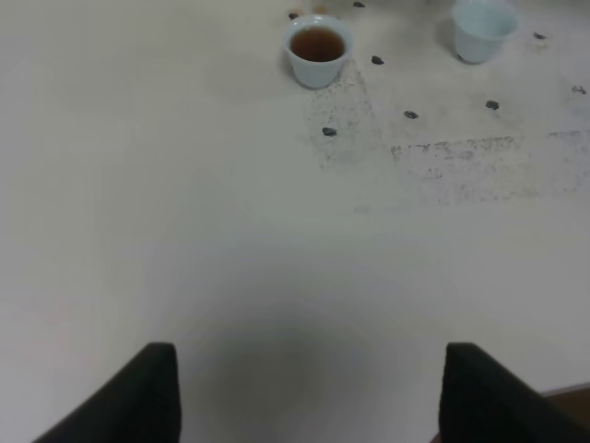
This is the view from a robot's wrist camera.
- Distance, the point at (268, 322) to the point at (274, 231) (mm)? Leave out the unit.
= 68
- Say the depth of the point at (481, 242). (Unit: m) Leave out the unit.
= 0.391
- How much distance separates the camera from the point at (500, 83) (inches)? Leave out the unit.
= 18.8
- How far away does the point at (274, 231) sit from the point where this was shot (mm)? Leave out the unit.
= 390
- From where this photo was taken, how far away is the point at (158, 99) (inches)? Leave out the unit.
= 17.8
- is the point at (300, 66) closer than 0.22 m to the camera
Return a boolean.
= False
